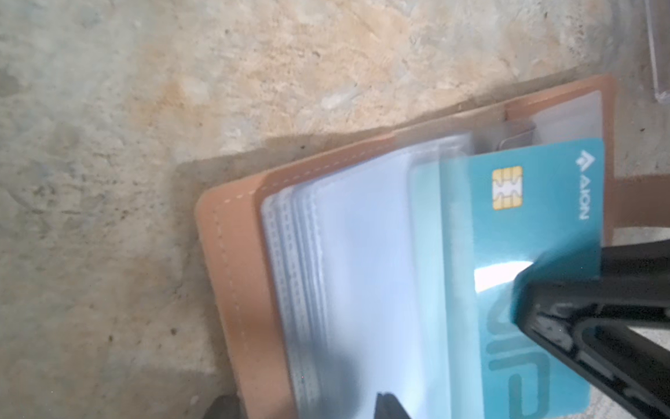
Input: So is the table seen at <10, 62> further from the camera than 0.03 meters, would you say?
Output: Yes
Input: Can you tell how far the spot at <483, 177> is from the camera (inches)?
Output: Approx. 4.3 inches
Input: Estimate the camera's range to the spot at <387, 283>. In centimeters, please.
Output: Approx. 11.0 centimeters
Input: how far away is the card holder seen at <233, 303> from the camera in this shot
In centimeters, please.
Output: Approx. 8.9 centimeters
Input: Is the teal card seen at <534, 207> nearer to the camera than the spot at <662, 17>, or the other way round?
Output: The teal card seen at <534, 207>
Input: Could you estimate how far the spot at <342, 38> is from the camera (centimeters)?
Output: Approx. 9.4 centimeters
